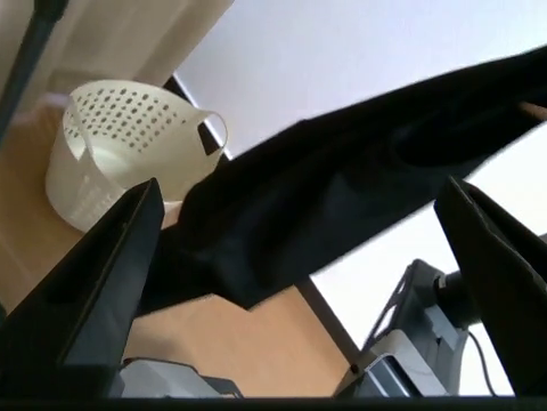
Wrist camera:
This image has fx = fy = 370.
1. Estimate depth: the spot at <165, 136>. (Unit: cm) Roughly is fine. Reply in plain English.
Somewhere near 123 cm.
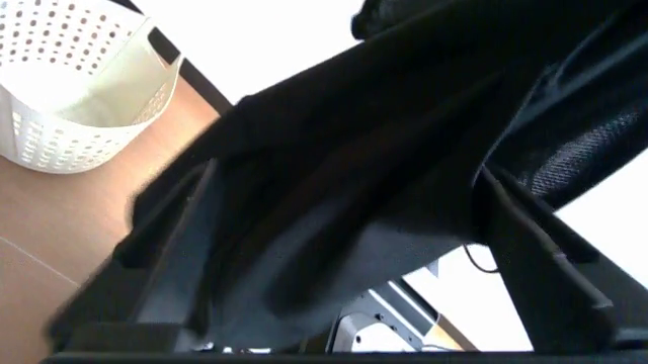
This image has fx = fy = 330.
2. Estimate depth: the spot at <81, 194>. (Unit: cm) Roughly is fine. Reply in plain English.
Somewhere near 94 cm.
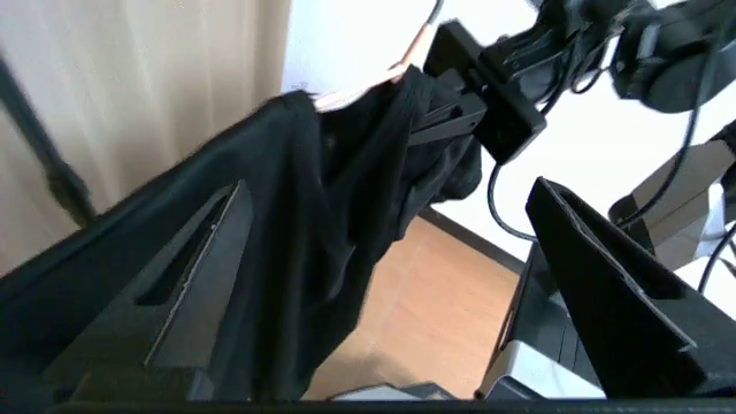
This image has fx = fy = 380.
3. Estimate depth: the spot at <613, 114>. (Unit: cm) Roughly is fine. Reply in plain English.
Somewhere near 102 cm.
